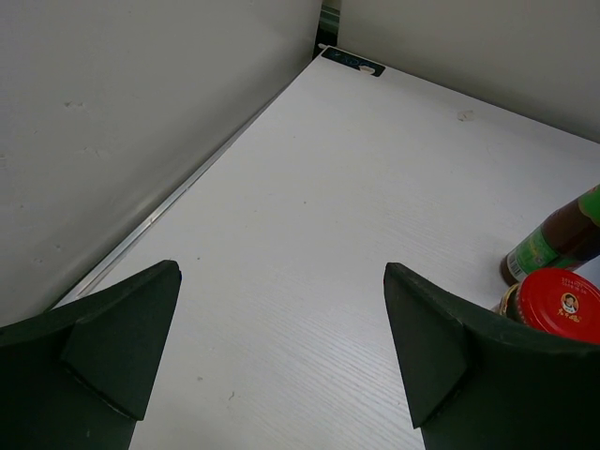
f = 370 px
State the lateral offset of the red-lidded jar with respect to the gripper tips. Use inches. A rough figure will do. Count right as positive. Answer: 8
How much more forward travel do the fingers need to be level with the bottle at x=565, y=241, in inches? A rough figure will do. Answer: 5
depth of the red-lidded jar
Use inches. A rough figure will do. Answer: 10
For the bottle at x=565, y=241, what's the left/right correction for the gripper, in inches? A rough figure will do. Positive means right. Answer: 10
